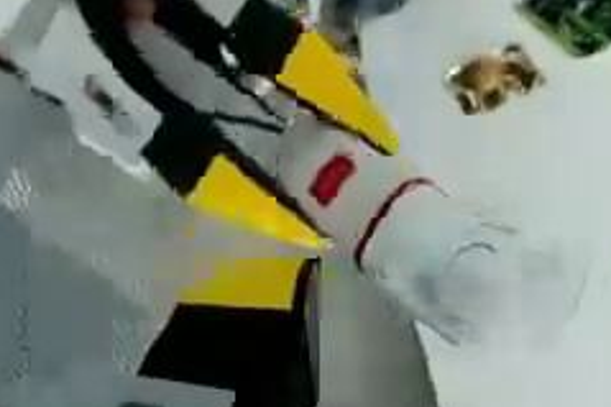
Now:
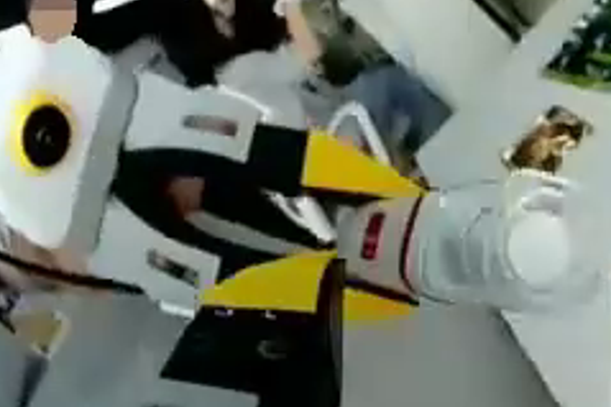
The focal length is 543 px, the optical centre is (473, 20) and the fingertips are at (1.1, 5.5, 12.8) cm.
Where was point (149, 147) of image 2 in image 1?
out of view
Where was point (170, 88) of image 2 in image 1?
out of view
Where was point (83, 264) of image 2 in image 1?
[11, 54]
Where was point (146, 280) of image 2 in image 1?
[73, 101]
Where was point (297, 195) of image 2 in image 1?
[258, 74]
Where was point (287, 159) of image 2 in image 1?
[270, 46]
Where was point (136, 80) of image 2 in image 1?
out of view
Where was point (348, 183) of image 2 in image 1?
[325, 102]
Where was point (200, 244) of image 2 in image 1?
[144, 91]
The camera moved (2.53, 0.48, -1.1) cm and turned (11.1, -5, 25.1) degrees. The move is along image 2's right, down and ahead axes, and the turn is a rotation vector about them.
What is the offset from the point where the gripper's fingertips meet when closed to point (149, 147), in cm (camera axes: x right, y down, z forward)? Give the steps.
Match in image 1: out of view, so can't triangulate
Depth ~ 17.7 cm
Right of the camera ~ -12.4 cm
Down from the camera ~ 4.9 cm
Offset = (right, down, depth) - fingertips = (-12.4, 4.9, 17.7) - (1.1, 5.5, 12.8) = (-13.5, -0.6, 4.9) cm
Between the fingers? no
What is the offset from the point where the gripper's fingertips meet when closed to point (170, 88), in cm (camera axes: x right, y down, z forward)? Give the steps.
Match in image 1: out of view, so can't triangulate
Depth ~ 18.9 cm
Right of the camera ~ -12.0 cm
Down from the camera ~ 2.7 cm
Offset = (right, down, depth) - fingertips = (-12.0, 2.7, 18.9) - (1.1, 5.5, 12.8) = (-13.1, -2.8, 6.1) cm
Between the fingers? no
